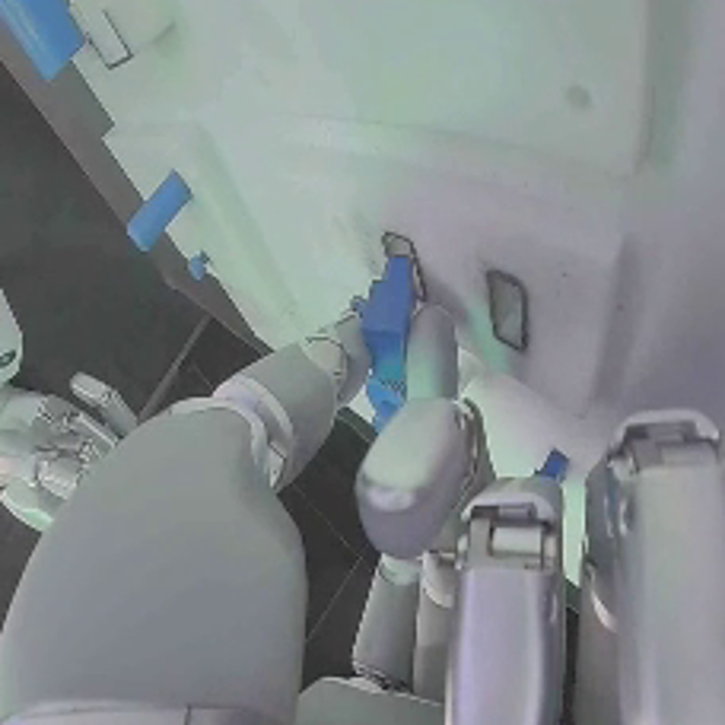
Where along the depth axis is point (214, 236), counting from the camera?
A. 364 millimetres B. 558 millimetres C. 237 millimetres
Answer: C
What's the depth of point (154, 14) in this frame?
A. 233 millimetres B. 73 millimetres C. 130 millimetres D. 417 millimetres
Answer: C
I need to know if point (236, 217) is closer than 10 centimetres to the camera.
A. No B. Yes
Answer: A
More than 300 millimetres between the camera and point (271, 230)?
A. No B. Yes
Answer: A
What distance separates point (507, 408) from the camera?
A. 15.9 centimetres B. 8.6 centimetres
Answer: A
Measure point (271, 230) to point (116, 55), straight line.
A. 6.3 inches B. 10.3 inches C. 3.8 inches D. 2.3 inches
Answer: C
